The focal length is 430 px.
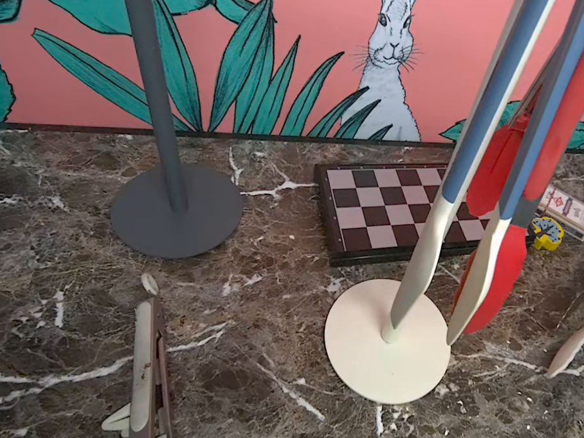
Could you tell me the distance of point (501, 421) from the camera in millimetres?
397

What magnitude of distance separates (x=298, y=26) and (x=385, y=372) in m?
0.424

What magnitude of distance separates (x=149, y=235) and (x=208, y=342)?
0.470 ft

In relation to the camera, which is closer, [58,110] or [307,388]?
[307,388]

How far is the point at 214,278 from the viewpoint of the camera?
508 millimetres

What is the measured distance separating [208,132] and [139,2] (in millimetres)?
313

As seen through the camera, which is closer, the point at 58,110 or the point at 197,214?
the point at 197,214

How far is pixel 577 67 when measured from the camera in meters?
0.184

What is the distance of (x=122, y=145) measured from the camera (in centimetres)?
63.8

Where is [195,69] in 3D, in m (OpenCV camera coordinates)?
(-0.115, -0.183, 0.632)

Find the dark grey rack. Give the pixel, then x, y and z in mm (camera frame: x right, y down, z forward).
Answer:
[150,65], at (-113, -122, 427)

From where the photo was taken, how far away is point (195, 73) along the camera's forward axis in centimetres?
63.6

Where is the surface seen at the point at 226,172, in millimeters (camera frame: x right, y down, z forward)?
(-77, -56, 615)

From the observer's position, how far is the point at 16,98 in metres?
0.660

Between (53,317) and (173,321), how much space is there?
103 mm

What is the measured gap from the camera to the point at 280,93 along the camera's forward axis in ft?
2.162

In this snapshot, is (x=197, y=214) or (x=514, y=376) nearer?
(x=514, y=376)

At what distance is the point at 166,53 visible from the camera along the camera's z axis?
0.620 m
